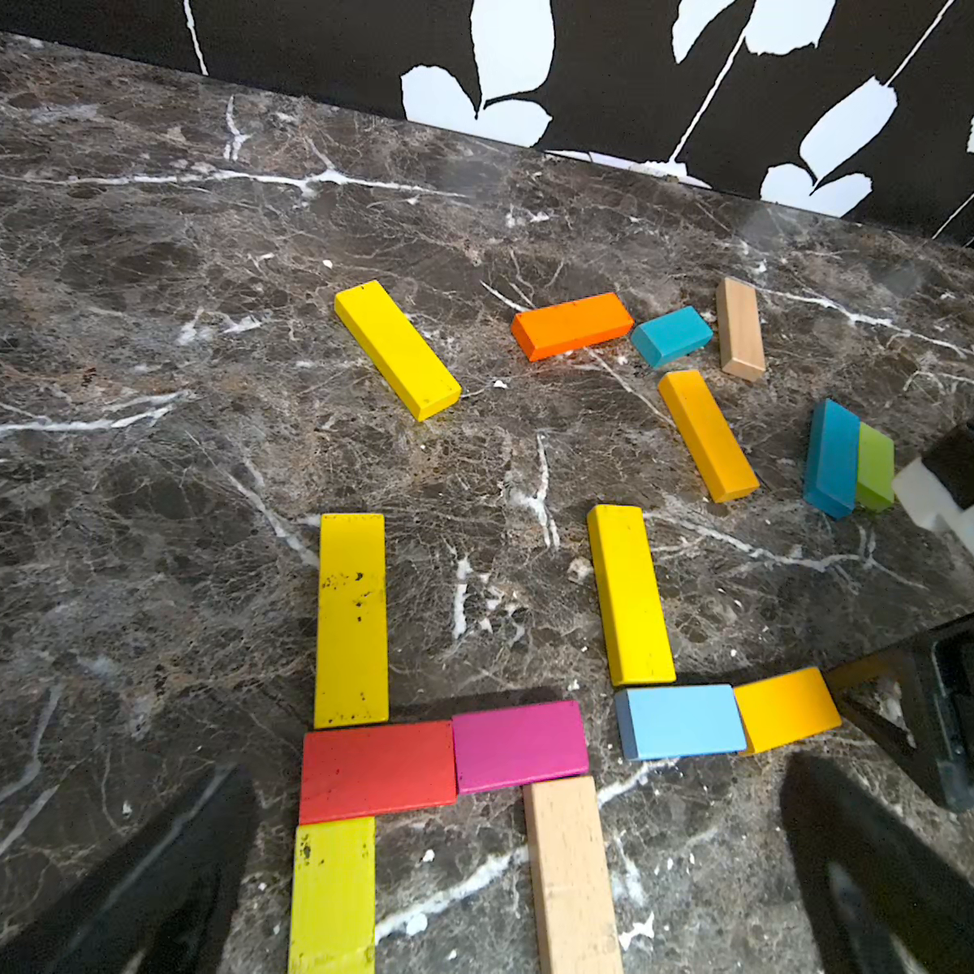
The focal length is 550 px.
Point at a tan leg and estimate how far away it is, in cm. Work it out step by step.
Pixel: (571, 877)
Edge pixels: (531, 882), (609, 873)
Span in the image = √((609 − 531)² + (882 − 873)²) = 79 px
Physical span ≈ 3.2 cm
Distance = focal length × physical span ÷ span in the image = 550 × 3.2 ÷ 79 = 22.3 cm
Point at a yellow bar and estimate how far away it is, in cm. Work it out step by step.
Pixel: (351, 619)
Edge pixels: (317, 621), (387, 621)
Span in the image = 387 − 317 = 70 px
Physical span ≈ 3.0 cm
Distance = focal length × physical span ÷ span in the image = 550 × 3.0 ÷ 70 = 23.6 cm
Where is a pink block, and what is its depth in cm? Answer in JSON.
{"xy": [519, 747], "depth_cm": 23.5}
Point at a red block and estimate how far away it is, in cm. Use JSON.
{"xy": [377, 772], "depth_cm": 21.6}
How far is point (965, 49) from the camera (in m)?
0.514
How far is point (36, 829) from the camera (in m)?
0.192
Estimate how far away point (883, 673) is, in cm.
25.4
